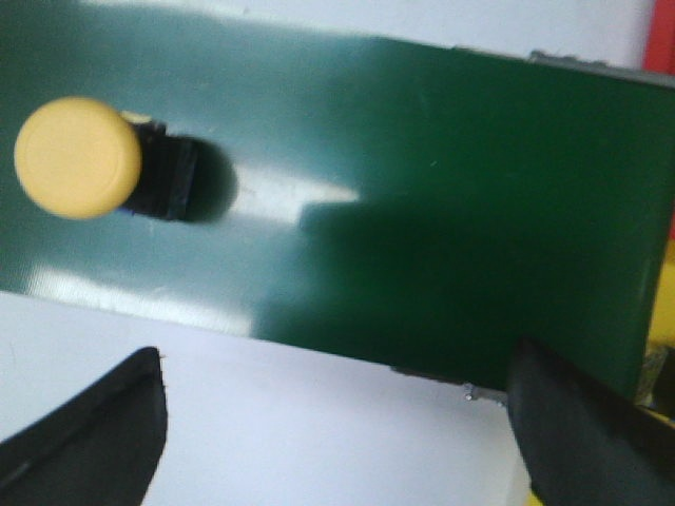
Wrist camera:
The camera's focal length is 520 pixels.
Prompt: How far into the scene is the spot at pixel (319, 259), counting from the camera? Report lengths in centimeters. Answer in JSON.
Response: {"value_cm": 23.5}

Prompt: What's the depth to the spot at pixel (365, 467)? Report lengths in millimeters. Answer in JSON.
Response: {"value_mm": 308}

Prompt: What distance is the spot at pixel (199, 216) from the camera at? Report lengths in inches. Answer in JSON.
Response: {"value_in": 9.2}

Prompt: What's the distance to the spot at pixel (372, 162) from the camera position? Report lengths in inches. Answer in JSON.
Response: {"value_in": 9.2}

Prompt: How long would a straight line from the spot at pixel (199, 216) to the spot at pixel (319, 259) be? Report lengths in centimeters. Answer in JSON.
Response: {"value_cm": 5.7}

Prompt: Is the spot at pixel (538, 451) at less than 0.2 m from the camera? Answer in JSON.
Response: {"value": true}

